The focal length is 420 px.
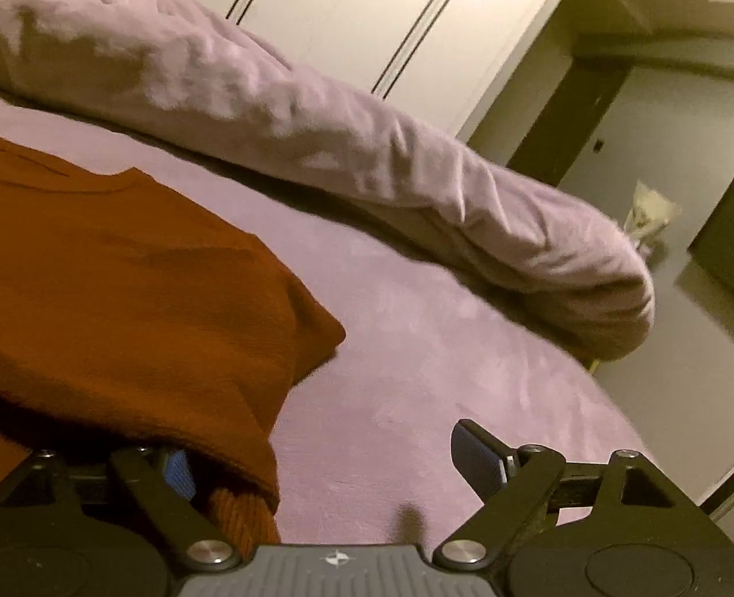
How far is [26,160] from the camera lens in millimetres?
219

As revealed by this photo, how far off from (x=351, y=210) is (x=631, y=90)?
3272mm

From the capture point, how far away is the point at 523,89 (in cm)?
352.1

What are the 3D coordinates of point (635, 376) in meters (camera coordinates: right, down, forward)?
(1.337, 0.364, 1.803)

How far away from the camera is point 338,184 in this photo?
1.486ft

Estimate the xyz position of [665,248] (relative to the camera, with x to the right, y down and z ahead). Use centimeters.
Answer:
(159.8, -28.6, 188.8)

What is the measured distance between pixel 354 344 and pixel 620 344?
518mm

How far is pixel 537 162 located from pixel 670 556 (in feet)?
12.530

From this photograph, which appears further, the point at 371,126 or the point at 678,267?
the point at 678,267

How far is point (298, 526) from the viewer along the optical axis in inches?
5.30

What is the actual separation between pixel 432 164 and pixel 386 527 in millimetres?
392

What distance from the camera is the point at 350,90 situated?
0.458m

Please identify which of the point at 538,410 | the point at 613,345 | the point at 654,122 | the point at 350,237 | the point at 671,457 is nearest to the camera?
the point at 538,410

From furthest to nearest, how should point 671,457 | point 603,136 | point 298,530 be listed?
point 603,136 → point 671,457 → point 298,530

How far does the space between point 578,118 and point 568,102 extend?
0.315 meters

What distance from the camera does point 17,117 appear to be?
0.282 m

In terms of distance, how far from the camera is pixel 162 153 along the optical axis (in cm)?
37.2

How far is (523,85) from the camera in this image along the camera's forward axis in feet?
11.475

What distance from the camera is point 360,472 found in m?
0.174

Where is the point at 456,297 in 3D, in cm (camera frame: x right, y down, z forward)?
(9.3, -0.2, 44.1)

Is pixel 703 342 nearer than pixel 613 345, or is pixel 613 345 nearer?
pixel 613 345

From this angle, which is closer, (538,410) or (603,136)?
(538,410)

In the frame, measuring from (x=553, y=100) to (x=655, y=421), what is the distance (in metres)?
3.104
